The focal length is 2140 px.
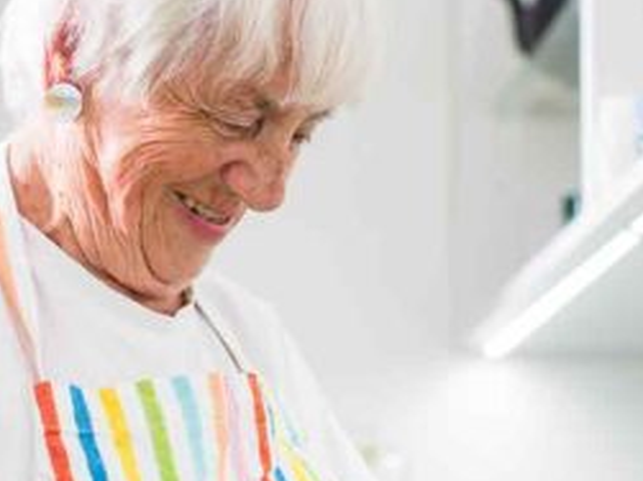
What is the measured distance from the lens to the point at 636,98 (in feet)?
6.73

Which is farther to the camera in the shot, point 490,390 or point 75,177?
point 490,390

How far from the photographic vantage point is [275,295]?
3.15 metres

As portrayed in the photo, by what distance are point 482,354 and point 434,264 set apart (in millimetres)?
155

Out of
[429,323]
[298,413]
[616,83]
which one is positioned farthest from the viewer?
[429,323]

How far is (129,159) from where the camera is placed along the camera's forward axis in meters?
1.49

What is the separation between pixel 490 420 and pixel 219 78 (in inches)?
68.9

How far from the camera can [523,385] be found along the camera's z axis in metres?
3.14

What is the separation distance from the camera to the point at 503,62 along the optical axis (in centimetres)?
319

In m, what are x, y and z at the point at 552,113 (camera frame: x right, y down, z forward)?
(0.34, -0.19, 3.16)

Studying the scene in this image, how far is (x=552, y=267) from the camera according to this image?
2.32m

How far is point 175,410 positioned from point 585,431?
5.42ft

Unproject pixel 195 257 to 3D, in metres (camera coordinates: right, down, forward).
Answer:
(-0.09, 0.01, 1.56)

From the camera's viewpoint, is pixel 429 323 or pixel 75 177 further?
pixel 429 323

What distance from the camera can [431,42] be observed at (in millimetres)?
3221

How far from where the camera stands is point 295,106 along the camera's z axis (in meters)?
1.49

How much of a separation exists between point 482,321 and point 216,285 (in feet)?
4.13

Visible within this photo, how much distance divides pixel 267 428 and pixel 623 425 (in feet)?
5.09

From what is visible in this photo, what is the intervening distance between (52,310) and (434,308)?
1690 mm

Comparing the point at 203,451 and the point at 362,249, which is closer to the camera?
the point at 203,451

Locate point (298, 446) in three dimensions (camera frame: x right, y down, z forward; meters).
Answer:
(-0.02, 0.16, 1.71)

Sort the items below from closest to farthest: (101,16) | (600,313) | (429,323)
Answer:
(101,16), (600,313), (429,323)

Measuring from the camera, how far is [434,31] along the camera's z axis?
3222 millimetres
